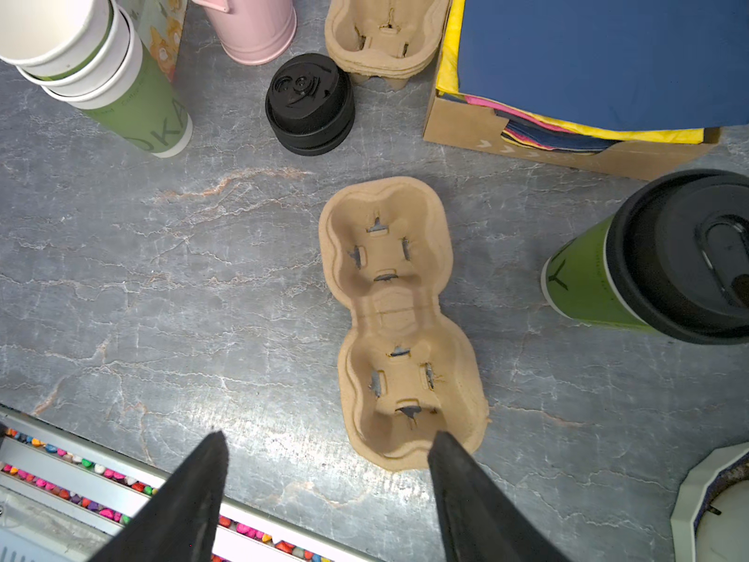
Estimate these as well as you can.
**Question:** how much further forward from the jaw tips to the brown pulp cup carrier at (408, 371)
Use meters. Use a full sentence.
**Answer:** Moving straight along its axis, the tool tip reaches the level of the brown pulp cup carrier at (408, 371) after 0.151 meters.

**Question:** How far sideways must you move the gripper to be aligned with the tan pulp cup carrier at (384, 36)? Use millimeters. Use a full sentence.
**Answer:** Relative to the jaws, the side-to-side position of the tan pulp cup carrier at (384, 36) is 62 millimeters to the right.

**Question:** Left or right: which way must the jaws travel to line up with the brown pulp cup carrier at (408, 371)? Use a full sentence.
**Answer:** Relative to my fingers, the brown pulp cup carrier at (408, 371) is on my right.

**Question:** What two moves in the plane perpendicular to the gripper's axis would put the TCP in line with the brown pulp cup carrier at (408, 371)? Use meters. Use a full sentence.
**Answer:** To center the brown pulp cup carrier at (408, 371) on the tool axis, the gripper moves 0.075 meters to the right and 0.114 meters down.

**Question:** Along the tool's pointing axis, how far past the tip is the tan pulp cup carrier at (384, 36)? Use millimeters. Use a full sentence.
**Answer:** Along the gripper's pointing direction, the tan pulp cup carrier at (384, 36) lies ahead of the fingertips by 332 millimeters.

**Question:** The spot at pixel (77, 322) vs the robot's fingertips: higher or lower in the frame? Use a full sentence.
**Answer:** In the frame, the spot at pixel (77, 322) appears higher than the robot's fingertips.

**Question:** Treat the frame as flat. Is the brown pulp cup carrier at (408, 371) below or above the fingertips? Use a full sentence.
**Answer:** In the frame, the brown pulp cup carrier at (408, 371) is above the fingertips.

